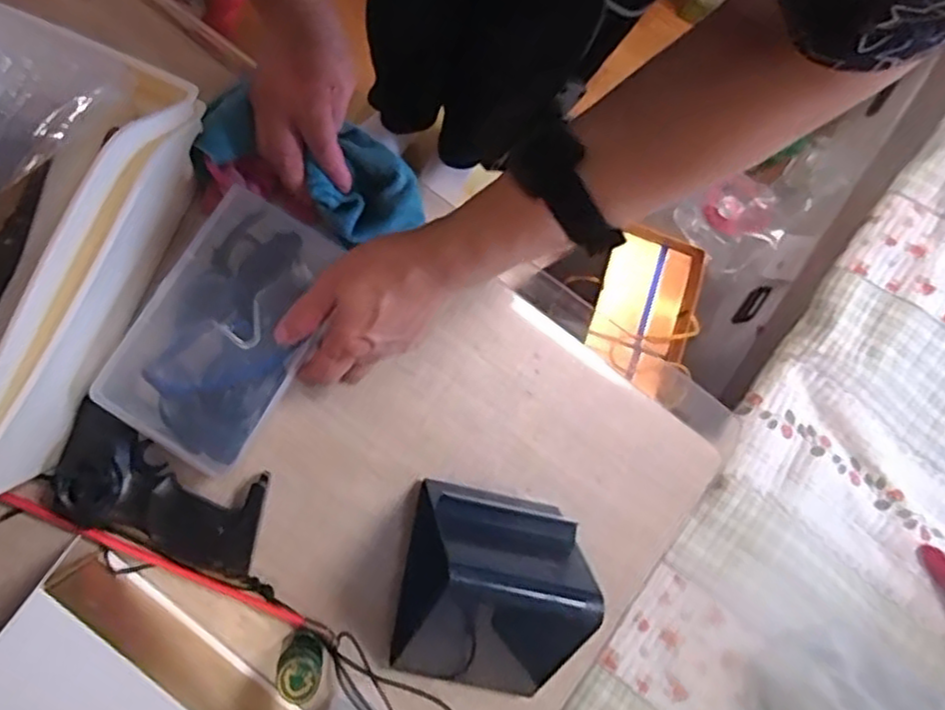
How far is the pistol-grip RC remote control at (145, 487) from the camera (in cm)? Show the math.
Edges: (60, 455), (257, 536)
True size parallel to the image plane ≈ 14.6 cm
Apparent size = √((257 − 60)² + (536 − 455)²) = 213 px
Focal length ≈ 680 px
Depth = focal length × true size / apparent size = 680 × 14.6 / 213 = 46.6 cm
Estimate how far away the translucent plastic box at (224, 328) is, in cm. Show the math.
Edges: (300, 220), (151, 439)
True size parallel to the image plane ≈ 18.6 cm
Apparent size = √((300 − 151)² + (439 − 220)²) = 265 px
Depth = focal length × true size / apparent size = 680 × 18.6 / 265 = 47.7 cm
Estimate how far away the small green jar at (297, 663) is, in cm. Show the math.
Edges: (312, 631), (287, 700)
True size parallel to the image plane ≈ 4.9 cm
Apparent size = √((312 − 287)² + (700 − 631)²) = 73 px
Depth = focal length × true size / apparent size = 680 × 4.9 / 73 = 45.6 cm
